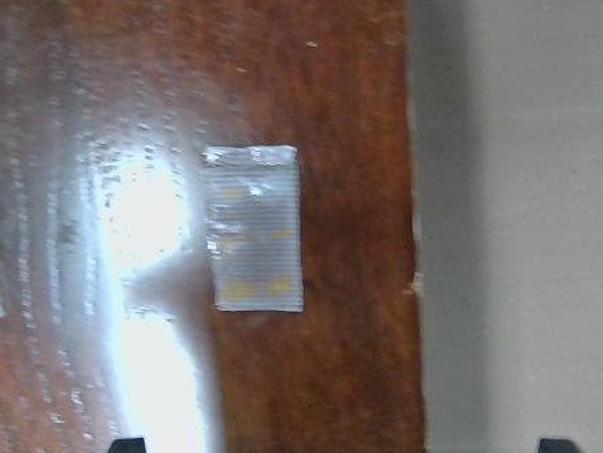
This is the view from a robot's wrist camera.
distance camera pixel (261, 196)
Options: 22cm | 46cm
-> 22cm
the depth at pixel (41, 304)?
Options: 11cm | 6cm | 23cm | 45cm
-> 23cm
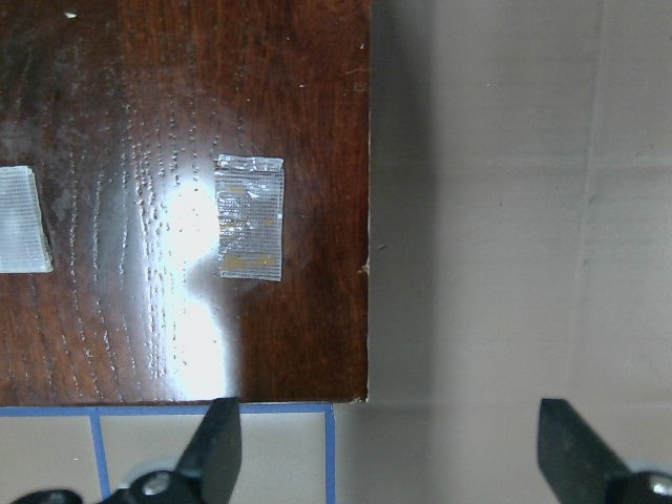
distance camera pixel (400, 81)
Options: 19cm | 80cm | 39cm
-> 39cm
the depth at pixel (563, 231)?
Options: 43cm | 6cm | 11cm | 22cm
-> 43cm
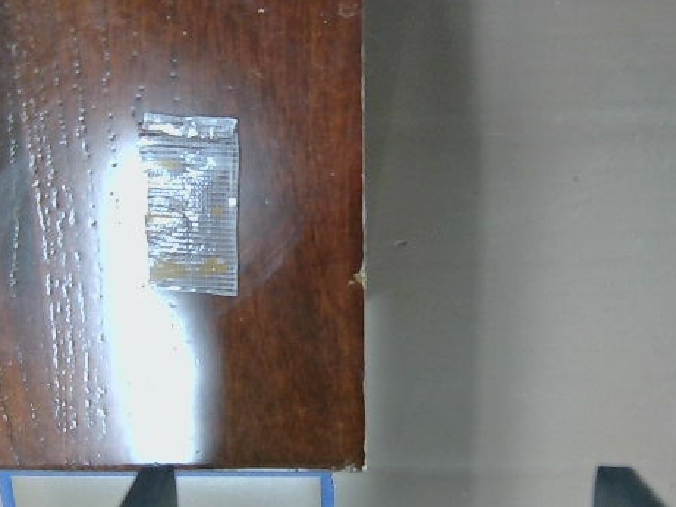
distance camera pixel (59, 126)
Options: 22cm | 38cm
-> 22cm
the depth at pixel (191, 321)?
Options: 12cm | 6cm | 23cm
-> 23cm
